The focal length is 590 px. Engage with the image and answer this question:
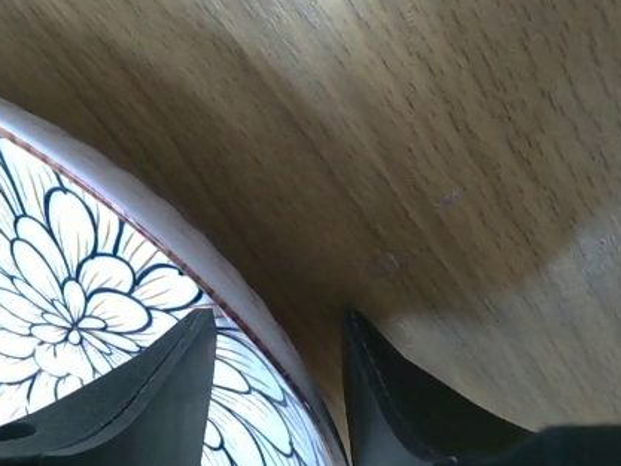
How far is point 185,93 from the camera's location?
12.4 centimetres

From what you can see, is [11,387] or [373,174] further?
[11,387]

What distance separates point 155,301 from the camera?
154 mm

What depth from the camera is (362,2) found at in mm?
99

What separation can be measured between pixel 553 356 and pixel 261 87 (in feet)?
0.288

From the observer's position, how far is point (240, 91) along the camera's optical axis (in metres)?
0.119

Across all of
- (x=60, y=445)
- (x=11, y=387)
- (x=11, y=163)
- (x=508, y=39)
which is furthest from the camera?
(x=11, y=387)

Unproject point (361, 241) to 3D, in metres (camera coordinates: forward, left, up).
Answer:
(0.132, -0.011, -0.002)

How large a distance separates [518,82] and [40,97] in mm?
109

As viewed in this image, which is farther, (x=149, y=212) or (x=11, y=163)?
(x=11, y=163)

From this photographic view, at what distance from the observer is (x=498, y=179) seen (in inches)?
4.34

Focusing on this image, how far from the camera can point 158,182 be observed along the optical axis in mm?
144

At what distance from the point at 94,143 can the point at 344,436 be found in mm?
112

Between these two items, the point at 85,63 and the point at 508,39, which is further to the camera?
the point at 85,63

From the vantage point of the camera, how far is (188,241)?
0.111 meters

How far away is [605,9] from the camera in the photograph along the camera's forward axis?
3.44 inches

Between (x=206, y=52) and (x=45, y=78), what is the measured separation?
1.81 inches

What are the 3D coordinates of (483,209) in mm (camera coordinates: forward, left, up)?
(115, -34, 5)

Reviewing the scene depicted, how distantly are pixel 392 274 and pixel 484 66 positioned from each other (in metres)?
0.053

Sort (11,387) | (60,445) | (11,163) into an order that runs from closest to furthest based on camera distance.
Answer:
1. (60,445)
2. (11,163)
3. (11,387)

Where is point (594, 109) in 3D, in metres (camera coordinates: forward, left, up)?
(0.096, -0.047, 0.020)

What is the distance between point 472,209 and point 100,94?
0.086 meters

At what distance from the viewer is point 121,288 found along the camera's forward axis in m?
0.156
